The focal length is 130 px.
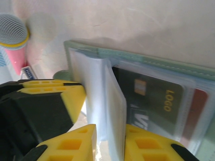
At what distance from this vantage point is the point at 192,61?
0.075 metres

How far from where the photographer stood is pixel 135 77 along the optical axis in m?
0.099

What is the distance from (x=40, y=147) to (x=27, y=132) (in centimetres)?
6.9

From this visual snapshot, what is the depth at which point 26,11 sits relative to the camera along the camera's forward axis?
201mm

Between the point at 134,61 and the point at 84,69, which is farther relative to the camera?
the point at 84,69

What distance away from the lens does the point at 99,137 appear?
6.02 inches

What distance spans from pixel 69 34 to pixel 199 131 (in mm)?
145

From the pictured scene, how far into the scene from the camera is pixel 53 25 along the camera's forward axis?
0.530 feet

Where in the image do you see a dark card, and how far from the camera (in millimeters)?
[151,97], 95 millimeters

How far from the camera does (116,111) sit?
8.9 centimetres

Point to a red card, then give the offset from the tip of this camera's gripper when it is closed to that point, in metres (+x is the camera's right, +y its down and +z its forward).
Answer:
(199, 104), offset (0.053, -0.021, -0.016)

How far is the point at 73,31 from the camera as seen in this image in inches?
5.52

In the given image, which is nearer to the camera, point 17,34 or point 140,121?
point 140,121

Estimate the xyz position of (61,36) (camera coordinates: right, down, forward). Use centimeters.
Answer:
(-5.4, -5.4, 15.9)

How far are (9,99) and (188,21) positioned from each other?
136mm

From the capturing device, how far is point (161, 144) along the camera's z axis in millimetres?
62

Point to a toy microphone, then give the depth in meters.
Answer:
(13, 28), 0.194 meters

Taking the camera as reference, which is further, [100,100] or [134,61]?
[100,100]

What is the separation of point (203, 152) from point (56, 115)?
0.117 metres

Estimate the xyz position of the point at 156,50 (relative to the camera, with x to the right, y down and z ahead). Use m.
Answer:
(0.034, -0.020, 0.087)
